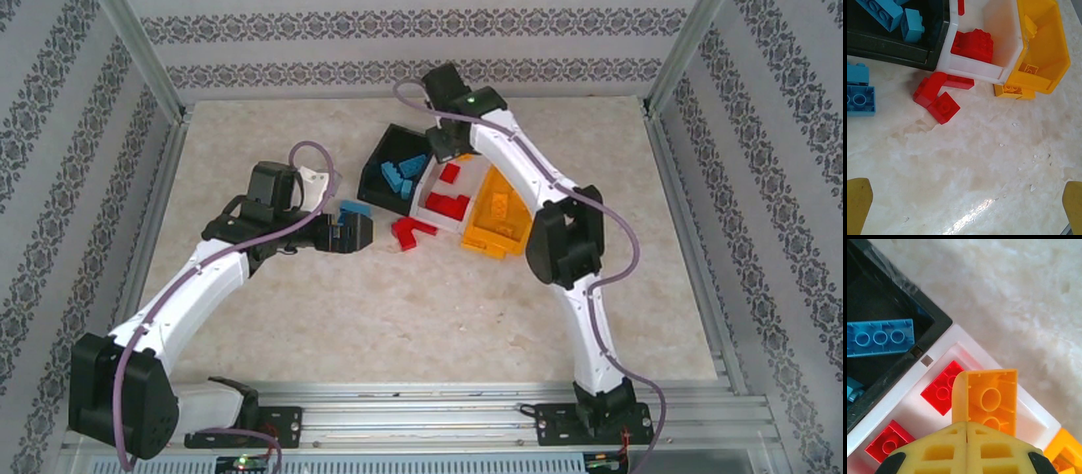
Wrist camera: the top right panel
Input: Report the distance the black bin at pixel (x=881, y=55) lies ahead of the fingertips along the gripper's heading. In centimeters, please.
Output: Approximately 16.9 centimeters.
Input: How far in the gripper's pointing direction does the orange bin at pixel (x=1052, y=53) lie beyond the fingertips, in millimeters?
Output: That'd be 320 millimeters.
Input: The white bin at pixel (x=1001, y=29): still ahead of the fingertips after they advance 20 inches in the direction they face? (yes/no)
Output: no
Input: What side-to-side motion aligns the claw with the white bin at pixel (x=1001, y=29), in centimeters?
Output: Best guess: 5.6 centimeters right.
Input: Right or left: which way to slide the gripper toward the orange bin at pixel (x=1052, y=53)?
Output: Going by the photo, right.
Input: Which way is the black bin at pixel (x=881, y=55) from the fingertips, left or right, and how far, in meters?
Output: Estimate: 0.103 meters left.
